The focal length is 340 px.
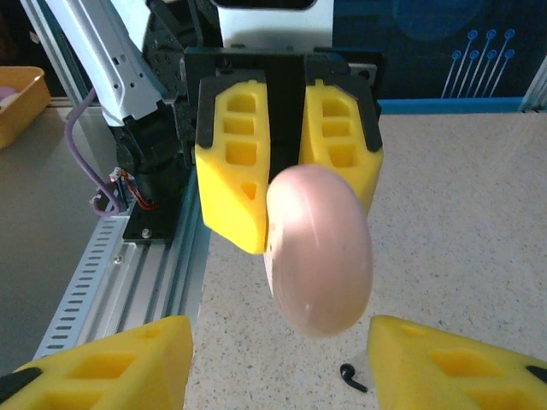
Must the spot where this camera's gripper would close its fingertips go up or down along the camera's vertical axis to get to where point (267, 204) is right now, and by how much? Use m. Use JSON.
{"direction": "up", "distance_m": 0.036}

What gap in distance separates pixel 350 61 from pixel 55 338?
41.6 cm

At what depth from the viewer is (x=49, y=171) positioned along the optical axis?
58.4cm

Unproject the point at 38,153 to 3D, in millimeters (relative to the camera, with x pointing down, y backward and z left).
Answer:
(-104, -624, 446)

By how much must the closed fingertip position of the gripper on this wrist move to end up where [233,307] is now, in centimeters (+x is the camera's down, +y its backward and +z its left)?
(8.2, -30.3, 5.0)

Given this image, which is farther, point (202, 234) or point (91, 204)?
point (91, 204)

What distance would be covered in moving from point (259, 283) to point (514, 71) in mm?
738

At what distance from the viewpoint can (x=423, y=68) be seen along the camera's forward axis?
718 millimetres

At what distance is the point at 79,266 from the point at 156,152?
0.182m

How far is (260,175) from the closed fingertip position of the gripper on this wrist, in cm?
4.8

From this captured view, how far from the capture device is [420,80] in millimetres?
738

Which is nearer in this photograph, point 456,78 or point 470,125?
point 470,125

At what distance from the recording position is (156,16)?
23.8 centimetres

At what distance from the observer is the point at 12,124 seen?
2.127ft

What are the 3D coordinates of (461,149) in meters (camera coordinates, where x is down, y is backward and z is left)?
(-0.108, -0.610, -0.344)

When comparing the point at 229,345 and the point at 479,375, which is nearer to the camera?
the point at 479,375

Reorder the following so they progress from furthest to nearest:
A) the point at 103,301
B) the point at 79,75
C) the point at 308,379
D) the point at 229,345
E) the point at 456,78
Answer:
the point at 456,78, the point at 79,75, the point at 103,301, the point at 229,345, the point at 308,379

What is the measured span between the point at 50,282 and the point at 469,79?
0.872 metres

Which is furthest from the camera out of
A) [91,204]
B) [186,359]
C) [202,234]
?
[91,204]

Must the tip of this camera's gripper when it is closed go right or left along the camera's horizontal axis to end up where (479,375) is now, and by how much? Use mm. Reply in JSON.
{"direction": "right", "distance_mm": 40}

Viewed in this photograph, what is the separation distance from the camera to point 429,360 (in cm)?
6.5

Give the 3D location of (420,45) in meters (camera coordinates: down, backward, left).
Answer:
(-0.336, -0.684, -0.300)

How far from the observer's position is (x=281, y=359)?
13.93 inches

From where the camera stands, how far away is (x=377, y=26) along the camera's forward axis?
658mm

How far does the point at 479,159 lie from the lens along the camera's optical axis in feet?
1.938

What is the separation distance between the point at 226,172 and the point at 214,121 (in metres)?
0.023

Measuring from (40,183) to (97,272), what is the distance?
0.807 feet
